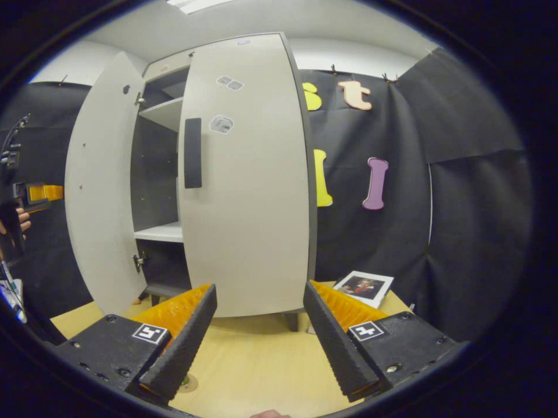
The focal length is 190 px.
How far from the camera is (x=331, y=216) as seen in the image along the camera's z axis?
855mm

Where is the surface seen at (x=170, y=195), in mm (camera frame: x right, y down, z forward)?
(-410, -60, 619)

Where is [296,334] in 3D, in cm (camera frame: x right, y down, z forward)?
(6.8, 42.4, 43.8)

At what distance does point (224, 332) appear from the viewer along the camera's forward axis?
0.436m

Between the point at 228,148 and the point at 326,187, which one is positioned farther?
the point at 326,187

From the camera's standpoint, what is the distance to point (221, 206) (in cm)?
33.0

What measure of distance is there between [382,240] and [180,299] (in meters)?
0.968

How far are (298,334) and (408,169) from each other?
0.969m

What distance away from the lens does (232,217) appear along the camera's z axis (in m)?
0.336

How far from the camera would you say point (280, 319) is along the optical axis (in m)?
0.525

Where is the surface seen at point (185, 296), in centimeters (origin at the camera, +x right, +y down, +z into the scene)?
(-6.6, 7.3, 10.8)

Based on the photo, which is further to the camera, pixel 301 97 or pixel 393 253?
pixel 393 253

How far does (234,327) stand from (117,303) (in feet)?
1.212

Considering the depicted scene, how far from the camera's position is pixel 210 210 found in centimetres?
32.7

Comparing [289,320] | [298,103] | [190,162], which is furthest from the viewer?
[289,320]

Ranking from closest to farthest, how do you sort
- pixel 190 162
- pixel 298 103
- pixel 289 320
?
1. pixel 190 162
2. pixel 298 103
3. pixel 289 320

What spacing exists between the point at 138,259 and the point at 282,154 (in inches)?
20.75

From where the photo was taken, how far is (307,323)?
1.537 feet

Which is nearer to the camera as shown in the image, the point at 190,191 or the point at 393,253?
the point at 190,191

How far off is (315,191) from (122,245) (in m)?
0.522

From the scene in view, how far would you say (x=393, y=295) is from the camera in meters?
0.537

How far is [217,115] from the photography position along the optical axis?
30.9cm

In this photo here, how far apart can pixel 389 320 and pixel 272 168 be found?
12.63 inches
